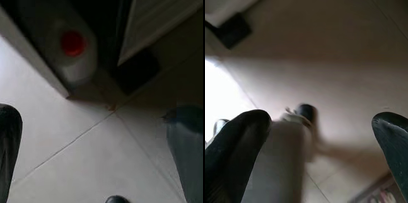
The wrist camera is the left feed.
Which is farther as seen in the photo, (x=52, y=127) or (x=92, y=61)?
(x=52, y=127)

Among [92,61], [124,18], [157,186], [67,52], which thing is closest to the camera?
[124,18]

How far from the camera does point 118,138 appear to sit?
66.7cm

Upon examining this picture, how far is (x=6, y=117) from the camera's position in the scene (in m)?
0.083

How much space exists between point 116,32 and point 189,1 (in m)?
0.293

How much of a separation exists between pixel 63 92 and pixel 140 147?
241 mm

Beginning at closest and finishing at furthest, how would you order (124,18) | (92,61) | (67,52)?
(124,18)
(67,52)
(92,61)

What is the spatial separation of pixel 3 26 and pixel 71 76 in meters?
0.315

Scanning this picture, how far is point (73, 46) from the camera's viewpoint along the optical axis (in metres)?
0.445

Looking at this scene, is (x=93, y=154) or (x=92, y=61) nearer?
(x=92, y=61)

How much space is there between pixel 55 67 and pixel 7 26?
0.233 m

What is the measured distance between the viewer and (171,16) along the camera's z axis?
1.992 ft

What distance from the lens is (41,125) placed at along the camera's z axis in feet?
2.214

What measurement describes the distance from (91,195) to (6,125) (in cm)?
61.9

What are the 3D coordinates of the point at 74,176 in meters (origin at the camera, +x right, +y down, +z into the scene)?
(-0.070, 0.195, 0.659)

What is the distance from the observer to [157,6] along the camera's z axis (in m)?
0.601

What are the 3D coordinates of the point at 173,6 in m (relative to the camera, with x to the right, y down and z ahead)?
(0.162, -0.218, 0.606)

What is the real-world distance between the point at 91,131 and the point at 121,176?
0.445 feet

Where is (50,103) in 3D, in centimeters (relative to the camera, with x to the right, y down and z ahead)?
(-13.7, 0.5, 68.0)

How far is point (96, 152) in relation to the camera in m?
0.664

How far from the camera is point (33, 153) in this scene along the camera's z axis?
0.668 m

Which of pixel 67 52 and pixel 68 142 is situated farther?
pixel 68 142

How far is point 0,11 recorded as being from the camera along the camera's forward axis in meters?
0.202
